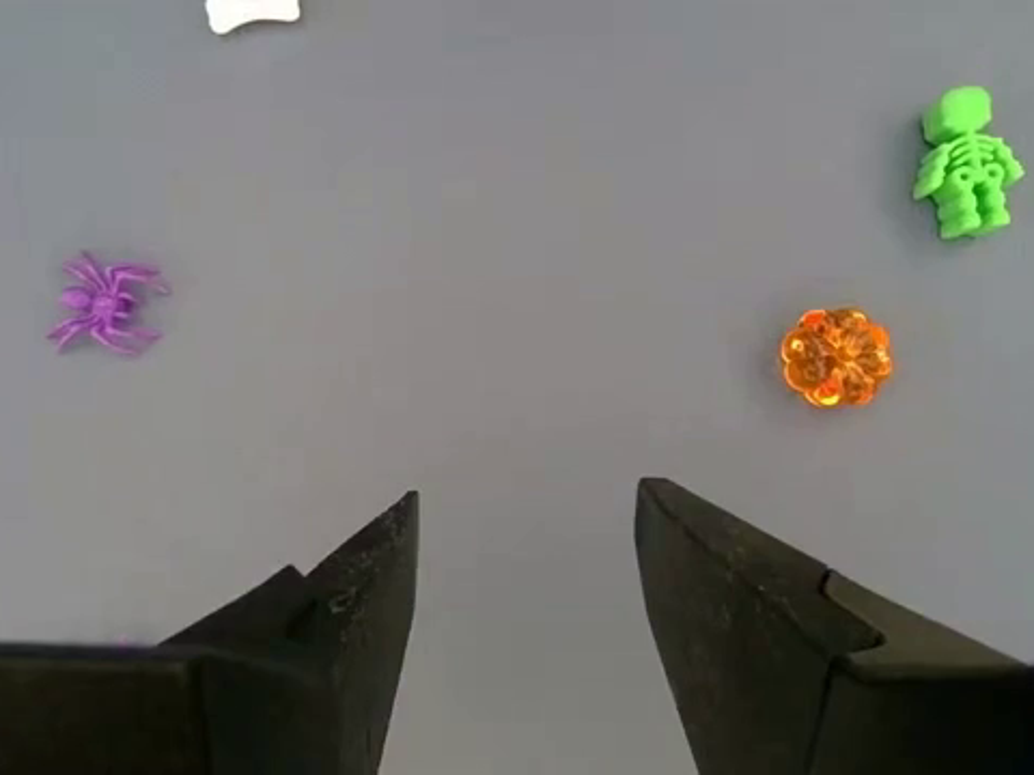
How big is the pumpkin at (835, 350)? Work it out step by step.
Physical size ≈ 2.2 cm
Edges: (835, 311), (835, 407)
Size in pixels = 407 - 311 = 96 px
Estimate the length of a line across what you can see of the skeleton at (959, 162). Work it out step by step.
Physical size ≈ 3.4 cm
Edges: (933, 104), (990, 231)
Size in pixels = sqrt((990 - 933)^2 + (231 - 104)^2) = 139 px
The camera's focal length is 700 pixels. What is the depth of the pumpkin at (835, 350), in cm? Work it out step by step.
Distance from the camera = focal length * physical size / size in pixels = 700 * 2.2 / 96 = 16.0 cm
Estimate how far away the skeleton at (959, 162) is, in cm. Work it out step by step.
Distance from the camera = focal length * physical size / size in pixels = 700 * 3.4 / 139 = 17.1 cm
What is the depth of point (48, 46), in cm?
19.3
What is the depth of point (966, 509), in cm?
16.0
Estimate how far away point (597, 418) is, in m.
0.17
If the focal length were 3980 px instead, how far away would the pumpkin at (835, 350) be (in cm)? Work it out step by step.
Distance from the camera = focal length * physical size / size in pixels = 3980 * 2.2 / 96 = 91.2 cm
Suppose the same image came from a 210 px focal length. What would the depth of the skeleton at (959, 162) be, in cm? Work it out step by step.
Distance from the camera = focal length * physical size / size in pixels = 210 * 3.4 / 139 = 5.1 cm
